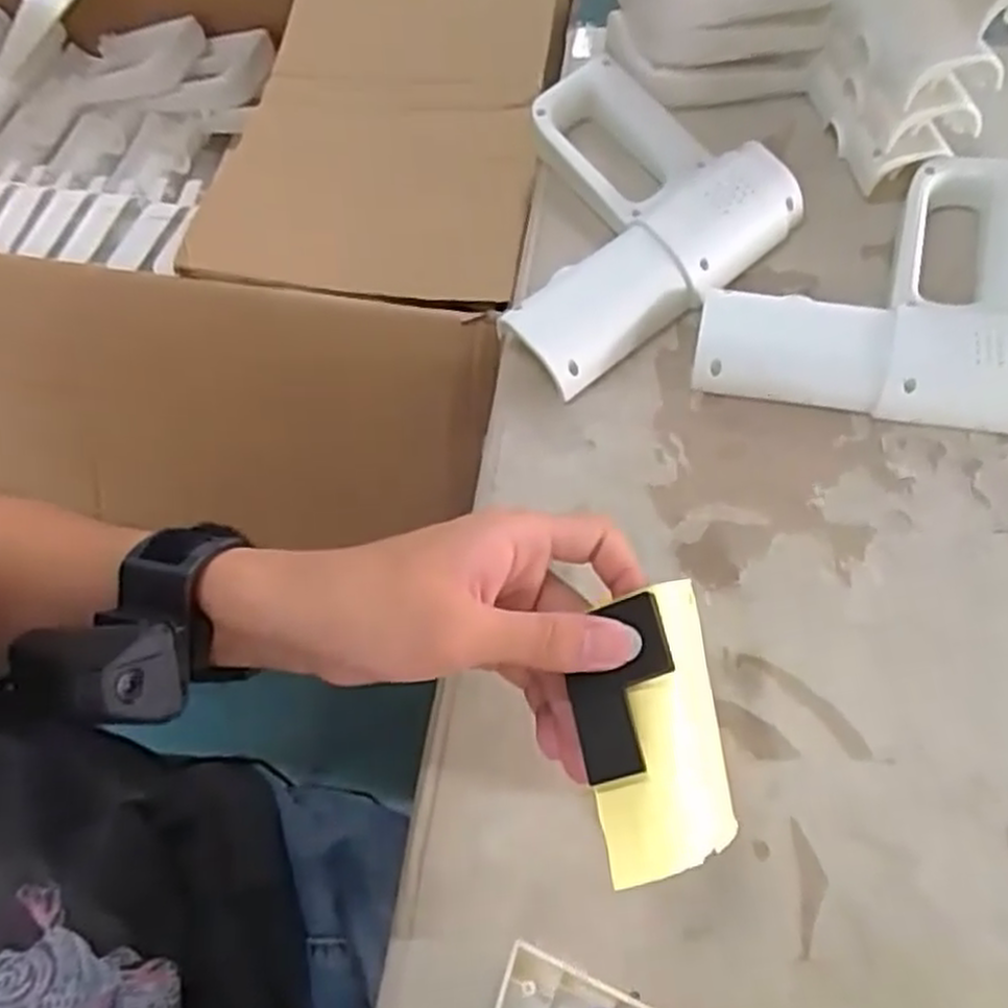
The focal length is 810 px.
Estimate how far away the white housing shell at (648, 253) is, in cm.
50.7
